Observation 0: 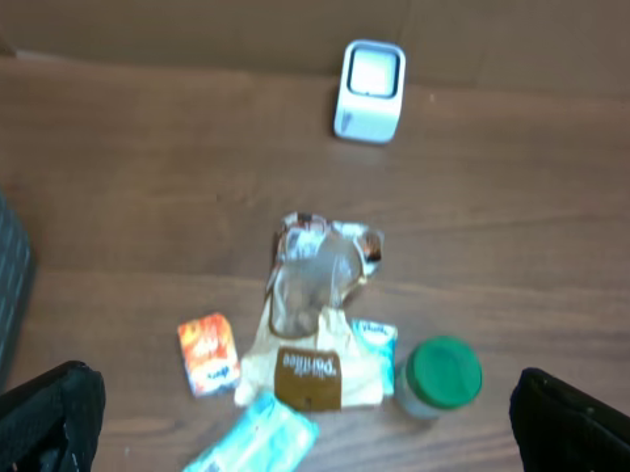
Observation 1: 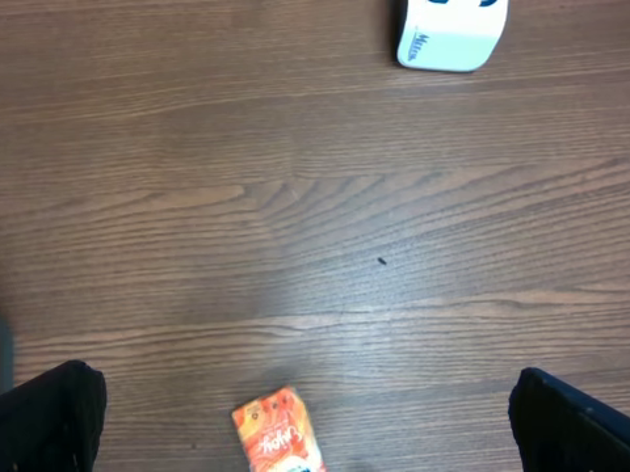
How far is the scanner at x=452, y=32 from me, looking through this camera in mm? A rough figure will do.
387 mm
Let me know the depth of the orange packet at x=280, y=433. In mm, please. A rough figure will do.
319 mm
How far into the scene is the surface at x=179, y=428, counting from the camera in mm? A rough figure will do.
341 mm
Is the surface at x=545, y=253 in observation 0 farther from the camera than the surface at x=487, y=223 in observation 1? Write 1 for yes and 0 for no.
1
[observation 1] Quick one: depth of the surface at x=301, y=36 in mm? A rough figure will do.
438 mm
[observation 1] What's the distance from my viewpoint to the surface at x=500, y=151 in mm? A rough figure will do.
417 mm
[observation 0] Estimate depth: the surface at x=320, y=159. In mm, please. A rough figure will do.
621 mm
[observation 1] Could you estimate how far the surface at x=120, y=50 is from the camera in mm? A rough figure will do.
423 mm
